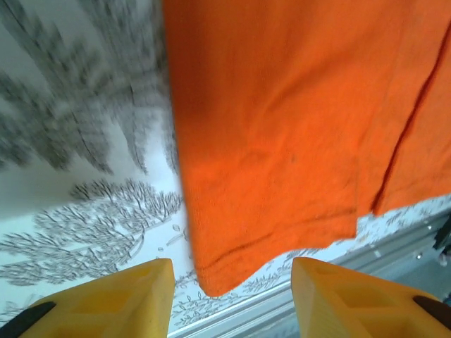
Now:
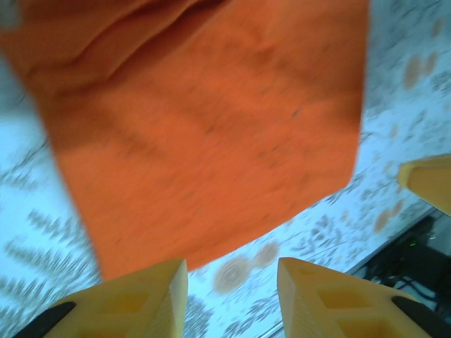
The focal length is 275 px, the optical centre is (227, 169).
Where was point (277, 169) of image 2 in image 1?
out of view
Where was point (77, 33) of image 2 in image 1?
out of view
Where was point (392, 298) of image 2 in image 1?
on the gripper
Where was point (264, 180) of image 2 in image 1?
out of view
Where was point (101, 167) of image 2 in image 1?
out of view
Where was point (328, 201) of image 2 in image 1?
out of view
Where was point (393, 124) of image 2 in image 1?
out of view
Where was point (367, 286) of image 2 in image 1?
on the gripper
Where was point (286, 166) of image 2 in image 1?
out of view
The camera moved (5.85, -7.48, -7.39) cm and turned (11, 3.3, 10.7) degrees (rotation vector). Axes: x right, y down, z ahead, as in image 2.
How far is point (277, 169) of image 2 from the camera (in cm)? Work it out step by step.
Match in image 1: out of view, so can't triangulate
Depth ≈ 21.7 cm
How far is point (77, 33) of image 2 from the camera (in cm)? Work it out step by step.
Match in image 1: out of view, so can't triangulate
Depth ≈ 12.0 cm
